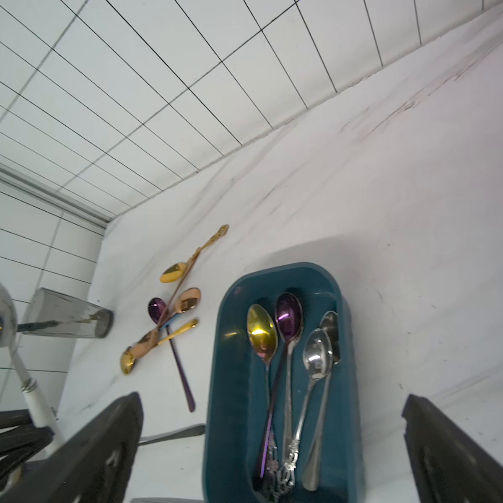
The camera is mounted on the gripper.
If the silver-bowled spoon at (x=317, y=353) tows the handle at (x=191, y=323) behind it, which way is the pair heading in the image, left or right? Right
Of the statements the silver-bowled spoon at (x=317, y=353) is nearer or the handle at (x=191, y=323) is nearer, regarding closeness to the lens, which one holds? The silver-bowled spoon is nearer
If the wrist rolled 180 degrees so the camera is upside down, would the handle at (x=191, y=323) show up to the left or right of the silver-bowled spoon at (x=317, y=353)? Right
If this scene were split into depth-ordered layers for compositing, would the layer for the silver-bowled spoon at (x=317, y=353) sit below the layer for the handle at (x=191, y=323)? No
